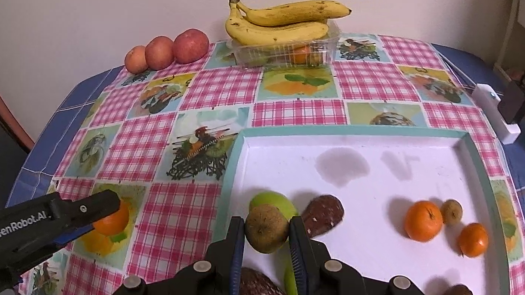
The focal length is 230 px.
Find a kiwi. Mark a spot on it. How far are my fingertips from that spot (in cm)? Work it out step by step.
Where the fingertips would meet: at (265, 227), depth ~ 12.9 cm
Kiwi: at (265, 232), depth ~ 11.3 cm
Ahead = object depth - fingertip depth = 11.3 - 12.9 = -1.6 cm
Right of the fingertips ~ 0.0 cm
Down from the fingertips ~ -0.2 cm
Distance = sqrt(ahead**2 + right**2 + down**2) = sqrt((-1.6)**2 + 0.0**2 + (-0.2)**2) = 1.6 cm
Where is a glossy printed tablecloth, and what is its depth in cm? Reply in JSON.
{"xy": [198, 83], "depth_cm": 37.6}
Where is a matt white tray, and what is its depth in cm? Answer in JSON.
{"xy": [414, 165], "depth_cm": 22.3}
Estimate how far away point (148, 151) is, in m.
0.307
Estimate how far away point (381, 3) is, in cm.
35.2
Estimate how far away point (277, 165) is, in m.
0.254
